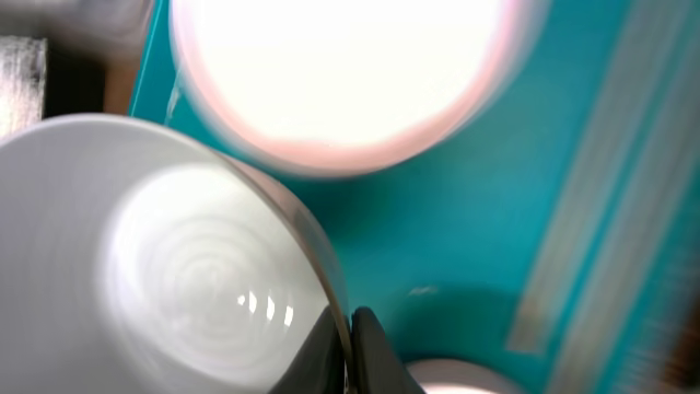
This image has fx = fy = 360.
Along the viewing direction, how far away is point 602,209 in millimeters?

179 mm

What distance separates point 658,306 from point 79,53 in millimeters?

361 mm

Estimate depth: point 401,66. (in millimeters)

191 mm

